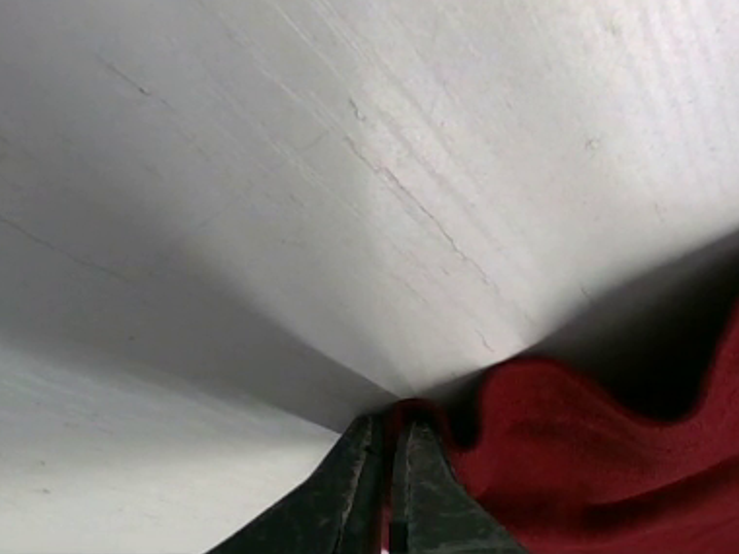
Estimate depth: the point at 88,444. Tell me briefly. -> The point at 88,444 sits about 13.2 cm away.
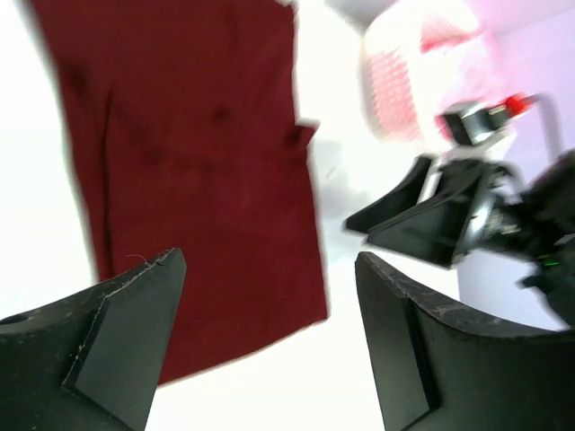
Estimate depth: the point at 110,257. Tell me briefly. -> The point at 110,257 sits about 26.1 cm away.
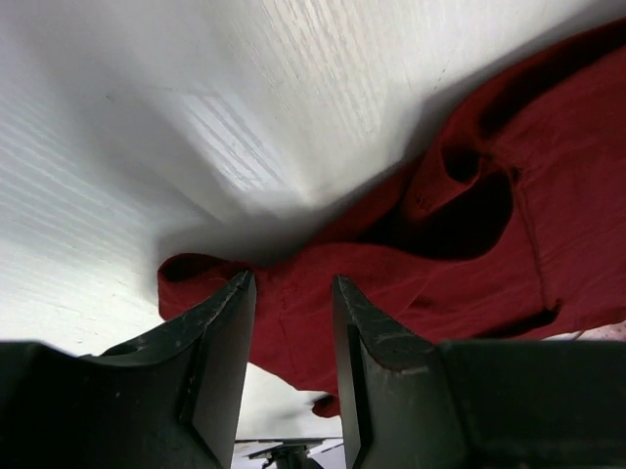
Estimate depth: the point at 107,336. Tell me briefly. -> The point at 107,336 sits about 19.3 cm away.
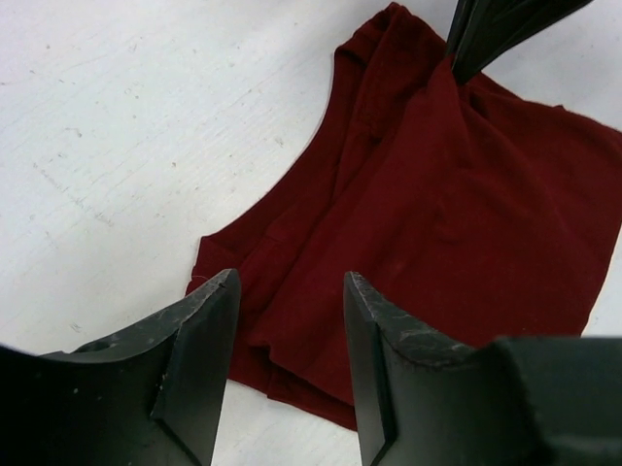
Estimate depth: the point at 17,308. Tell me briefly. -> The point at 17,308 sits about 21.8 cm away.
